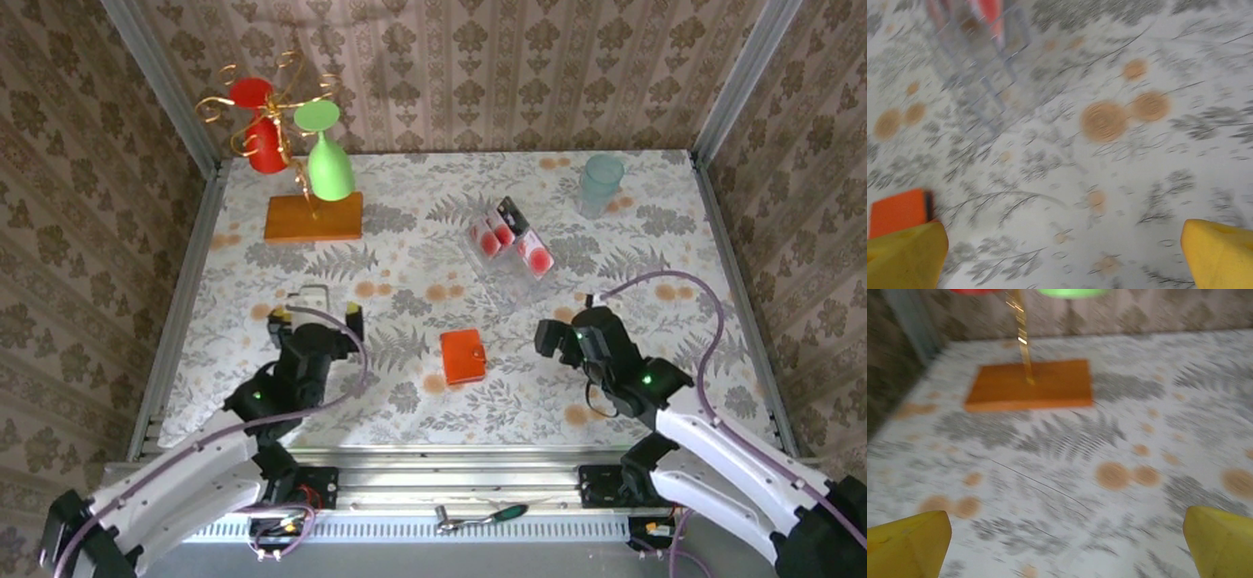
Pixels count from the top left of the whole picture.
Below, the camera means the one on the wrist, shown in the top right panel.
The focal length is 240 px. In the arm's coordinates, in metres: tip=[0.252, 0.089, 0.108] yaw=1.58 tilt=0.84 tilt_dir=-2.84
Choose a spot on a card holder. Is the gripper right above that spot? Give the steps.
Card holder: pixel (898, 212)
Spot straight below the gripper: (1102, 231)
Error right in the picture ≈ -0.189 m
Error up in the picture ≈ 0.021 m
Picture right, in the arm's axes = (cos(yaw), sin(yaw)) = (cos(1.58), sin(1.58)) = (-0.009, 1.000)
Picture up, in the arm's axes = (-sin(yaw), cos(yaw)) = (-1.000, -0.009)
Move = error right * picture right + error up * picture up = -0.189 * (-0.009, 1.000) + 0.021 * (-1.000, -0.009) = (-0.019, -0.189) m
Target = tip + move = (0.252, 0.089) + (-0.019, -0.189) = (0.233, -0.100) m
Distance to move = sqrt((-0.019)^2 + (-0.189)^2) = 0.190 m
Lined up (within 0.02 m)? 0.190 >= 0.02, so no
